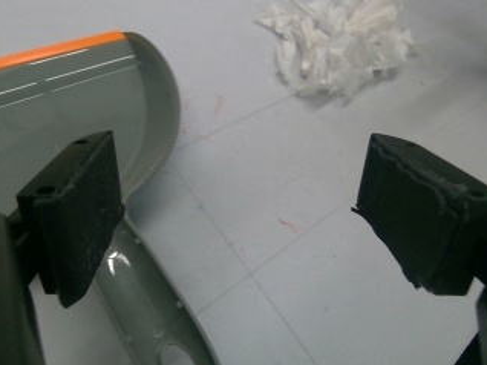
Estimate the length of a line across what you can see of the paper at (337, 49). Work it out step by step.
Real size ≈ 12.2 cm
Edges: (276, 49), (412, 49)
Apparent size = 412 - 276 = 136 px
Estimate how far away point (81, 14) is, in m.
0.262
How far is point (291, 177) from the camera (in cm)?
22.7
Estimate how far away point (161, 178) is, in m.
0.206
